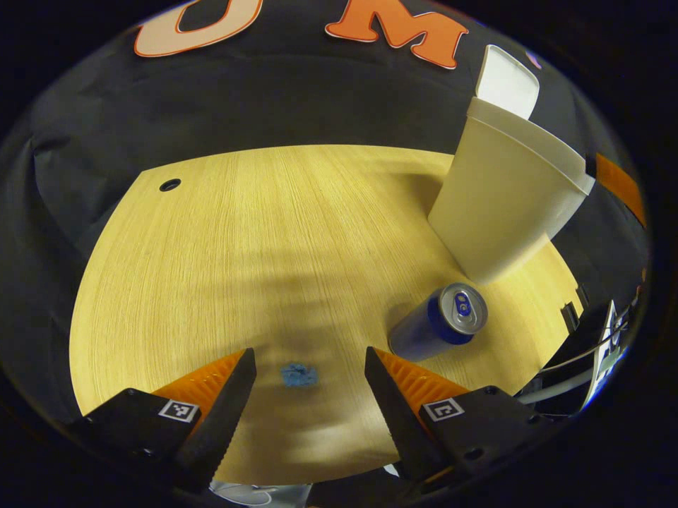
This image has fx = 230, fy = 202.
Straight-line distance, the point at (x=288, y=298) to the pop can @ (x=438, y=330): 15.7 cm.
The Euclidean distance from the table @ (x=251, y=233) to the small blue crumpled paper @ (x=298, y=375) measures 20.9 cm.
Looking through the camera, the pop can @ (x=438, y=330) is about 15.1 cm away.
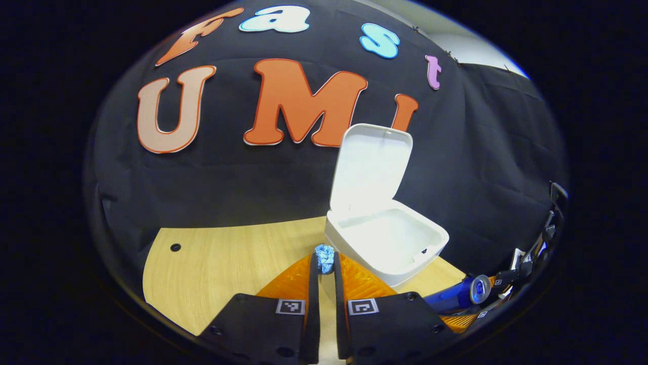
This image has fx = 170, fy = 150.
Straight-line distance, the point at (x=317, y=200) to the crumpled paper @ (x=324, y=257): 51.7 cm.
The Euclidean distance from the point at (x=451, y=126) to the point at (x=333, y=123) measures 65.7 cm.
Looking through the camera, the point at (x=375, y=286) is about 8.2 cm away.
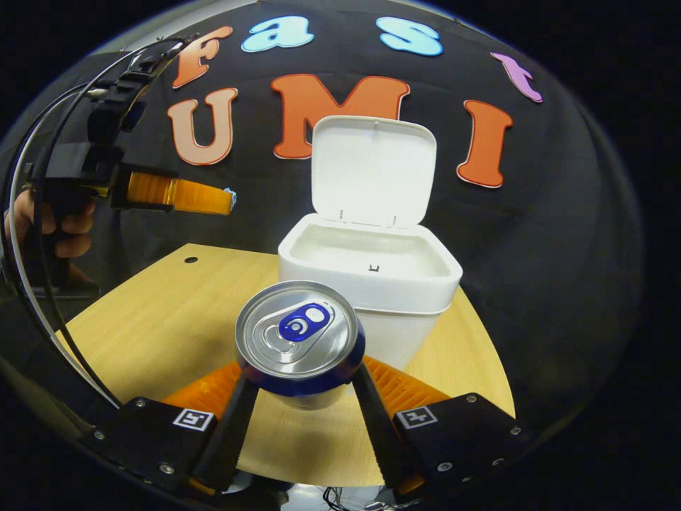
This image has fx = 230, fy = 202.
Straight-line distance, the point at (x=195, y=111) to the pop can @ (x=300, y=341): 78.9 cm.
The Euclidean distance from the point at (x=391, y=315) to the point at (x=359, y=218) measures 20.2 cm.
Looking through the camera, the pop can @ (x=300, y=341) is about 9.5 cm away.
